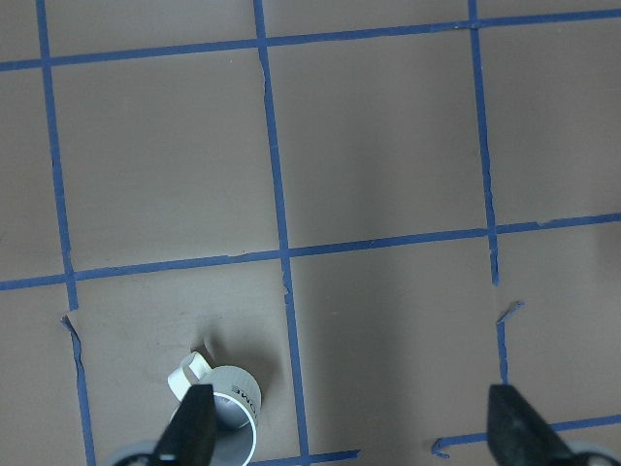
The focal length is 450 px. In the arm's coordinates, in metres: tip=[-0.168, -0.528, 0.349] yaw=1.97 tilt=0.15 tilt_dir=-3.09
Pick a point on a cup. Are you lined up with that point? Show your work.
Cup: at (224, 422)
Going straight down, the gripper lands at: (311, 293)
Error right in the image ≈ -0.098 m
Error up in the image ≈ -0.138 m
Image right, in the arm's axes = (cos(yaw), sin(yaw)) = (cos(1.97), sin(1.97)) = (-0.389, 0.921)
Image up, in the arm's axes = (-sin(yaw), cos(yaw)) = (-0.921, -0.389)
Move = error right × image right + error up × image up = -0.098 × (-0.389, 0.921) + (-0.138) × (-0.921, -0.389) = (0.165, -0.037) m
Target = tip + move = (-0.168, -0.528) + (0.165, -0.037) = (-0.003, -0.565) m
Length of the move = √(0.165² + (-0.037)²) = 0.169 m
Lined up (within 0.02 m)? 0.169 ≥ 0.02, so no
